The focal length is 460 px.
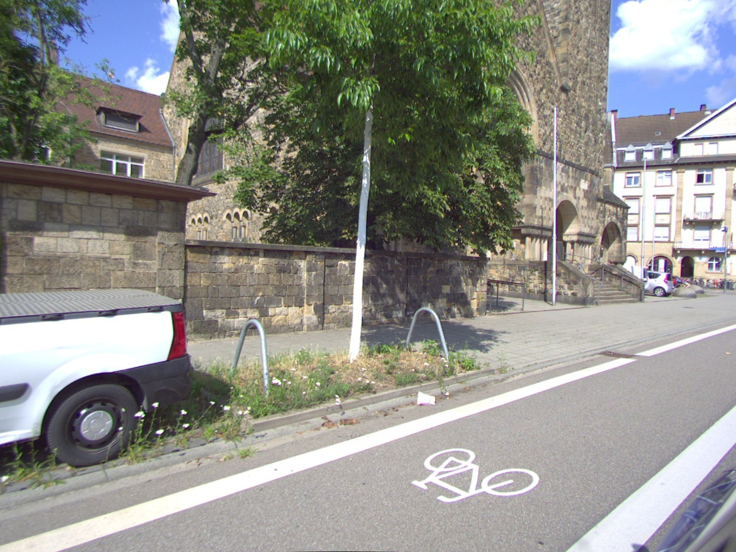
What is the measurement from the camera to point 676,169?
61273mm

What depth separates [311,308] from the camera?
957cm

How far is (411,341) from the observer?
886 cm

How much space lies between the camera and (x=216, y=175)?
8.96 m

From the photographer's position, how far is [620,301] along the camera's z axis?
22.0 metres

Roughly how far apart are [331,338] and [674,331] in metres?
9.23

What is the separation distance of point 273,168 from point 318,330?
344 centimetres

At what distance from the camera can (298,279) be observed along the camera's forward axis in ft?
30.8

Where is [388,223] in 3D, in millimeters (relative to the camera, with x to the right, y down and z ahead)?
(443, -1123, 10268)

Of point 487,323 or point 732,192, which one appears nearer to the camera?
point 487,323

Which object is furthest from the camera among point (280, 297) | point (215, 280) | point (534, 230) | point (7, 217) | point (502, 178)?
point (534, 230)

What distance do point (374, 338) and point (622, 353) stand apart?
15.5ft

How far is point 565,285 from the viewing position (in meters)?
20.5

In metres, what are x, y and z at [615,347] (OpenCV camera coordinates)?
(4.96, 1.39, 9.45)

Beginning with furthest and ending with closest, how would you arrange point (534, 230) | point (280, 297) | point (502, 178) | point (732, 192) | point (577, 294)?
1. point (732, 192)
2. point (534, 230)
3. point (577, 294)
4. point (502, 178)
5. point (280, 297)

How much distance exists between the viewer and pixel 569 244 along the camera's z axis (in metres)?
25.8

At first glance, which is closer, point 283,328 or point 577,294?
point 283,328

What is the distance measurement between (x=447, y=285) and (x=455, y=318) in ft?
2.91

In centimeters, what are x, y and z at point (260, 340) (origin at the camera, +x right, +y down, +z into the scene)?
(-198, 114, 832)

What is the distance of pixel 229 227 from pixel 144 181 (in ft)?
65.8

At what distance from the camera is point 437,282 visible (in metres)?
12.4

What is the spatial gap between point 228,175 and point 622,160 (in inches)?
2664

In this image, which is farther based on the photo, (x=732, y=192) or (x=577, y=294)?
(x=732, y=192)
